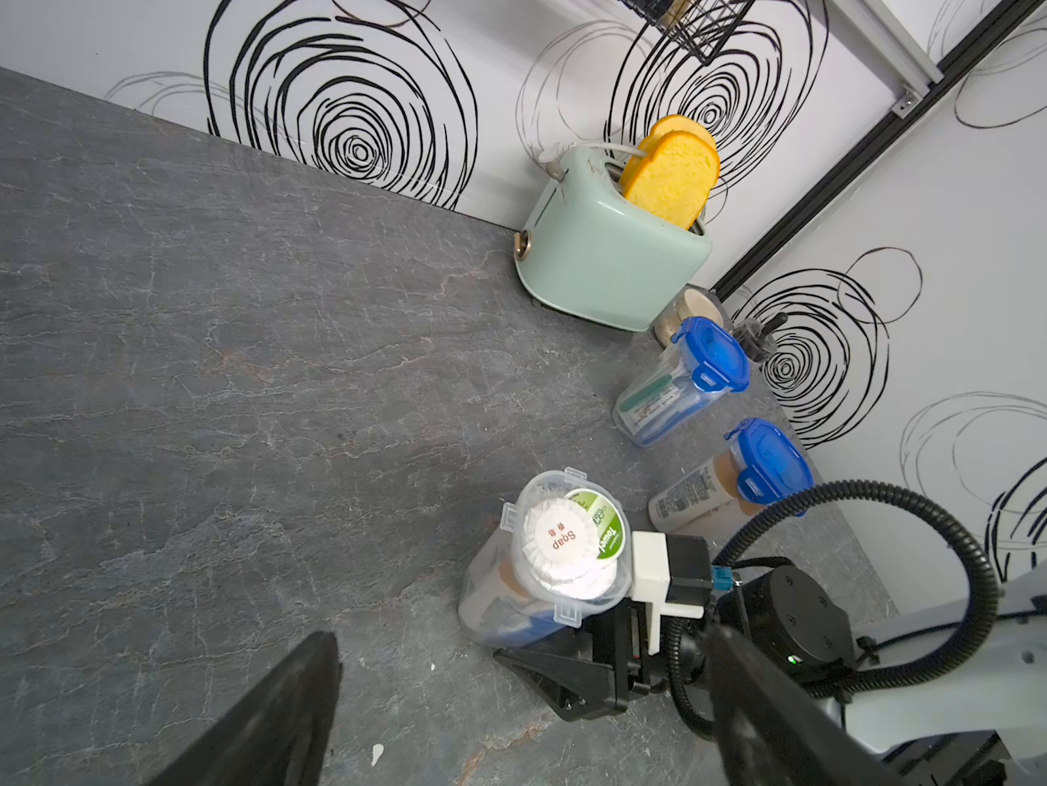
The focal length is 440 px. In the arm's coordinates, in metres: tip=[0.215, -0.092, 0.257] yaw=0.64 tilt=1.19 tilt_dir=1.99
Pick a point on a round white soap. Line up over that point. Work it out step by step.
Round white soap: at (565, 545)
Where the gripper would land: (325, 723)
Offset right in the image ≈ 0.089 m
Offset up in the image ≈ 0.074 m
Image right, in the arm's axes = (cos(yaw), sin(yaw)) = (cos(0.64), sin(0.64)) = (0.802, 0.597)
Image up, in the arm's axes = (-sin(yaw), cos(yaw)) = (-0.597, 0.802)
Move = offset right × image right + offset up × image up = 0.089 × (0.802, 0.597) + 0.074 × (-0.597, 0.802) = (0.027, 0.112) m
Goal = tip + move = (0.215, -0.092) + (0.027, 0.112) = (0.242, 0.020) m
Length of the move = √(0.027² + 0.112²) = 0.115 m
Lined up to begin with (within 0.02 m)? 0.115 ≥ 0.02, so no
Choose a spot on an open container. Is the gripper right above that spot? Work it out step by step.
Open container: at (479, 591)
Where the gripper would land: (325, 723)
Offset right in the image ≈ 0.074 m
Offset up in the image ≈ 0.069 m
Image right, in the arm's axes = (cos(yaw), sin(yaw)) = (cos(0.64), sin(0.64)) = (0.802, 0.597)
Image up, in the arm's axes = (-sin(yaw), cos(yaw)) = (-0.597, 0.802)
Move = offset right × image right + offset up × image up = 0.074 × (0.802, 0.597) + 0.069 × (-0.597, 0.802) = (0.018, 0.100) m
Goal = tip + move = (0.215, -0.092) + (0.018, 0.100) = (0.233, 0.008) m
Length of the move = √(0.018² + 0.100²) = 0.102 m
Lined up (within 0.02 m)? 0.102 ≥ 0.02, so no
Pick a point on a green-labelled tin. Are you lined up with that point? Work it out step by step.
Green-labelled tin: at (604, 522)
Where the gripper would land: (325, 723)
Offset right in the image ≈ 0.111 m
Offset up in the image ≈ 0.088 m
Image right, in the arm's axes = (cos(yaw), sin(yaw)) = (cos(0.64), sin(0.64)) = (0.802, 0.597)
Image up, in the arm's axes = (-sin(yaw), cos(yaw)) = (-0.597, 0.802)
Move = offset right × image right + offset up × image up = 0.111 × (0.802, 0.597) + 0.088 × (-0.597, 0.802) = (0.036, 0.137) m
Goal = tip + move = (0.215, -0.092) + (0.036, 0.137) = (0.251, 0.045) m
Length of the move = √(0.036² + 0.137²) = 0.142 m
Lined up (within 0.02 m)? 0.142 ≥ 0.02, so no
